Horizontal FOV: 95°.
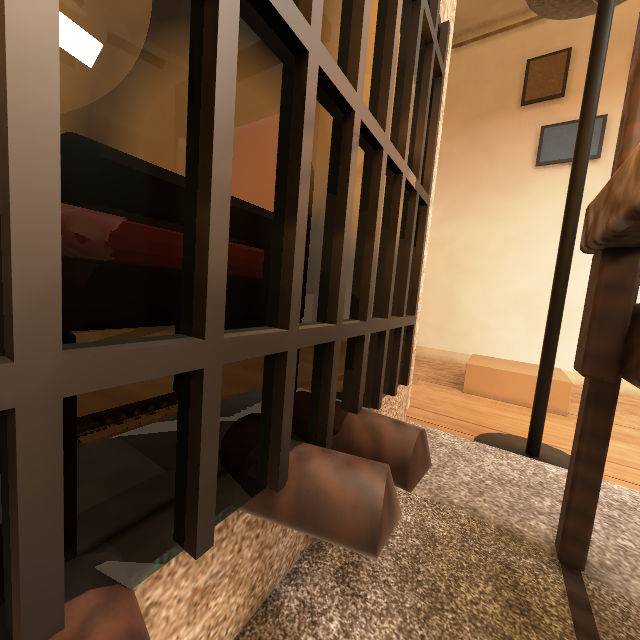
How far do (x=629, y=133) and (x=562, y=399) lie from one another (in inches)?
56.36

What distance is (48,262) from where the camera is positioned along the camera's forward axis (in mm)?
130

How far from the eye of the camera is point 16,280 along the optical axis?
122mm

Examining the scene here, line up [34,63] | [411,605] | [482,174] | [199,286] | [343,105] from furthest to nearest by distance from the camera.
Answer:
[482,174]
[411,605]
[343,105]
[199,286]
[34,63]

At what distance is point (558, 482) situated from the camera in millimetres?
800

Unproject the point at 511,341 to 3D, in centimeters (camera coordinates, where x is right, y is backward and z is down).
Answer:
(152.8, -232.1, 17.1)

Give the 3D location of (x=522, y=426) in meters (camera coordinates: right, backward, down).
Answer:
(0.906, -1.301, 0.476)

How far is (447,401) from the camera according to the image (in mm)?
1544

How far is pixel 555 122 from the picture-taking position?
211.9cm

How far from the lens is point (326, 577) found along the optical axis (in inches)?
18.98

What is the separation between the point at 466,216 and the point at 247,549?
2.726 m

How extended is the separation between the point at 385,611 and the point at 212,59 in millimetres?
677

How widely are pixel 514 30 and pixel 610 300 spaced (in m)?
3.060

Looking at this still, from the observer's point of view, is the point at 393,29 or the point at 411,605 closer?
the point at 393,29

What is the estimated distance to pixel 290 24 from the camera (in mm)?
235

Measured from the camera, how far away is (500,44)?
2.276 meters

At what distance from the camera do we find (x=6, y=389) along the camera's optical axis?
4.86 inches

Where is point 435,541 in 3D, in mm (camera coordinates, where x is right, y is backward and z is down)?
(227, -572, 435)

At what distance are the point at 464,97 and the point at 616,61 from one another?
92.1 centimetres

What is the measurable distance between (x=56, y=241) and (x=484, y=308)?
2.720 m

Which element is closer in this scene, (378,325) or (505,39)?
(378,325)

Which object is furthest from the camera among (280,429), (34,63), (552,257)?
(552,257)
